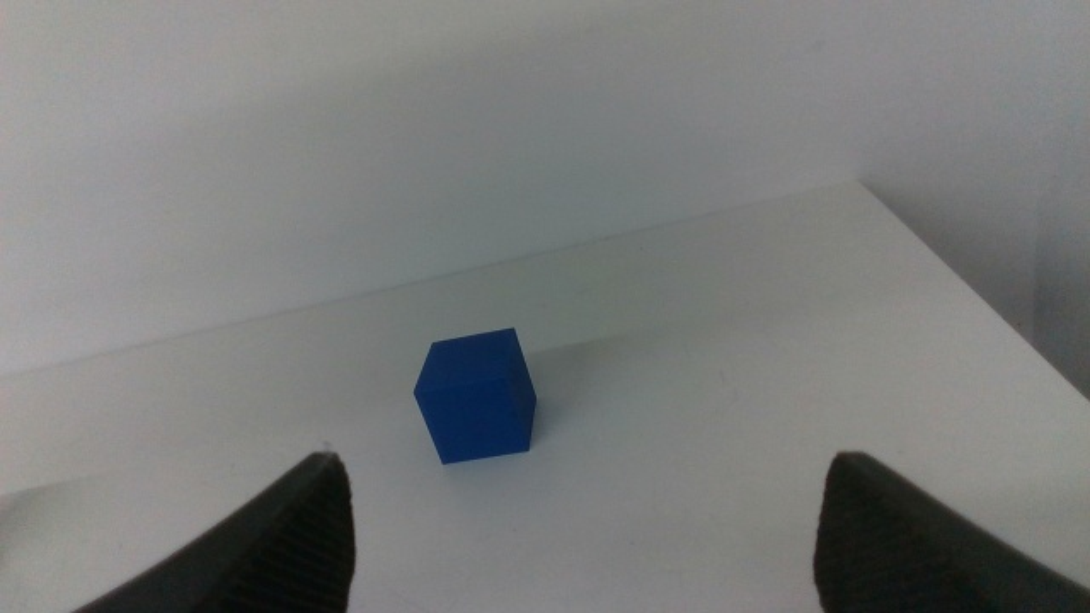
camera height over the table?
0.265 metres.
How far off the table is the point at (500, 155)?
0.087 metres.
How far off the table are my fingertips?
0.181 metres.
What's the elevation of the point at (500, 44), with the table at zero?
0.170 metres.
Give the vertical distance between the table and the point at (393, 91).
0.154 metres.
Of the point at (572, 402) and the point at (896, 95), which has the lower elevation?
The point at (572, 402).
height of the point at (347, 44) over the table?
0.195 metres.
